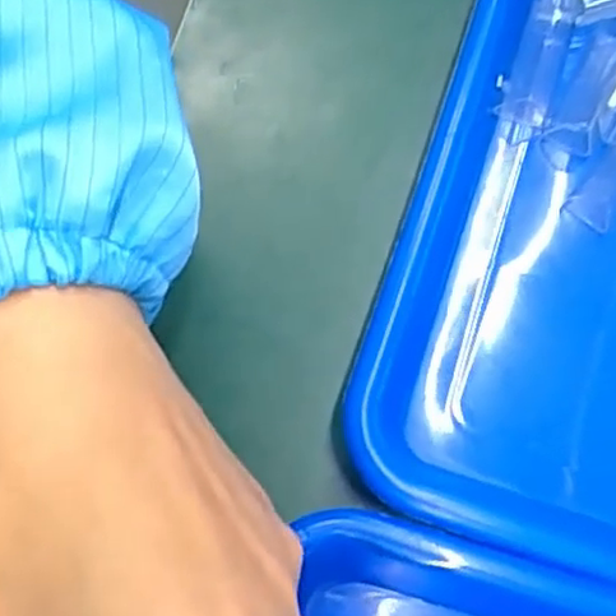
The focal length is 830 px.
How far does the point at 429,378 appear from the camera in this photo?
28.5cm

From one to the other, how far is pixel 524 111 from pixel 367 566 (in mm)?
177

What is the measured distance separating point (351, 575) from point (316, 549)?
0.015m

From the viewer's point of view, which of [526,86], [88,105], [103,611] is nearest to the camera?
[103,611]

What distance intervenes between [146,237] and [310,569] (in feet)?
0.389

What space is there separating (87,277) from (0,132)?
3.7 centimetres

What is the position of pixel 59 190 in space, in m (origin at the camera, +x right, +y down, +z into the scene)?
(-0.053, -0.025, 0.177)

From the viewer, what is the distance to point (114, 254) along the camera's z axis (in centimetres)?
18.9

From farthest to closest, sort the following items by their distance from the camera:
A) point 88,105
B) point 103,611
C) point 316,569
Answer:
point 316,569
point 88,105
point 103,611

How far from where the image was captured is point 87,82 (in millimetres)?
192

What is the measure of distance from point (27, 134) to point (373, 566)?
0.523 feet

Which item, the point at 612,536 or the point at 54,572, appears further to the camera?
the point at 612,536

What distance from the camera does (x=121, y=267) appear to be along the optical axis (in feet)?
0.628

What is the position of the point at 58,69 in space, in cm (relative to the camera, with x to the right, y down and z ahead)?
(-5.8, -5.6, 19.3)

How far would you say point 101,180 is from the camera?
0.179 metres

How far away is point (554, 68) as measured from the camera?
317mm

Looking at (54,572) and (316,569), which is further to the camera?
(316,569)

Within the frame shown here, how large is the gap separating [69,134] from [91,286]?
0.110 feet

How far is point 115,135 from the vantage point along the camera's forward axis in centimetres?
18.4

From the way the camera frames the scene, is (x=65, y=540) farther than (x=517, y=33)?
No

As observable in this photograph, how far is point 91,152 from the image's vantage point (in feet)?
0.593

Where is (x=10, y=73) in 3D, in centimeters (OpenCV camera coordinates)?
(-6.8, -5.4, 19.0)

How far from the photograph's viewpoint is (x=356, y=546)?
0.251 meters
